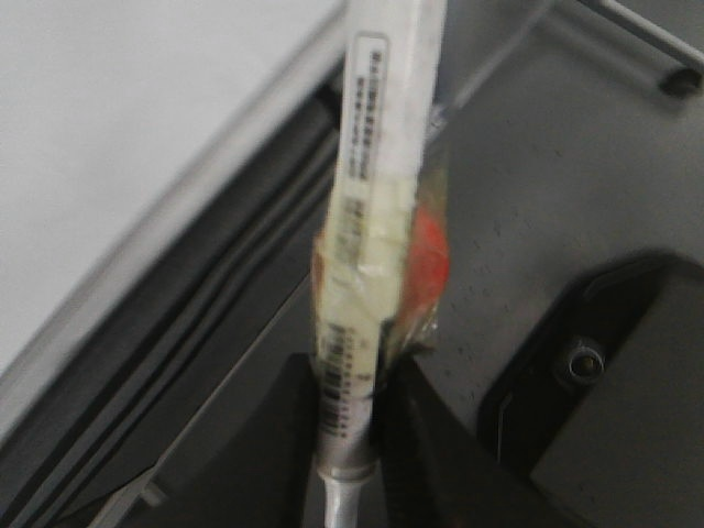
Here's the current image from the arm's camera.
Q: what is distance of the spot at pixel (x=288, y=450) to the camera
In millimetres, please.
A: Around 78 mm.
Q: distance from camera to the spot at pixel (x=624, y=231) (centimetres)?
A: Around 101.4 cm.
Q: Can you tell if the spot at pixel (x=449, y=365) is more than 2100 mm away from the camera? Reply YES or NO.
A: NO.
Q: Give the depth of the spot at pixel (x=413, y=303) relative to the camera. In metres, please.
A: Around 0.109 m.
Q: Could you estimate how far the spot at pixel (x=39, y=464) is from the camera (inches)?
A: Around 14.4 in.
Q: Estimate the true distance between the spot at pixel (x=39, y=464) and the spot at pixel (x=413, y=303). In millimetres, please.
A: Around 364 mm.
